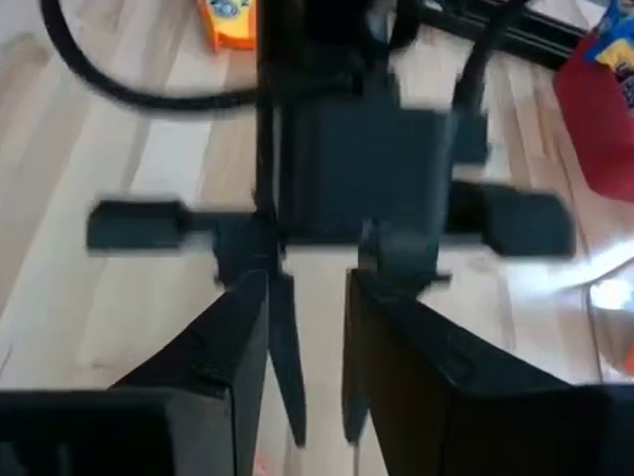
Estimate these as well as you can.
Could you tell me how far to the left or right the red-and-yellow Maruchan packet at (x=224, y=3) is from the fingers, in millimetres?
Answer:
55 millimetres left.
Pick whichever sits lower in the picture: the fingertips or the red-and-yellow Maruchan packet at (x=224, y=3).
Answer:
The fingertips.
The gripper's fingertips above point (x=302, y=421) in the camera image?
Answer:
Yes.
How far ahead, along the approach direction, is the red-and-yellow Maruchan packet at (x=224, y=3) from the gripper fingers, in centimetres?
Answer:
35.5 centimetres.
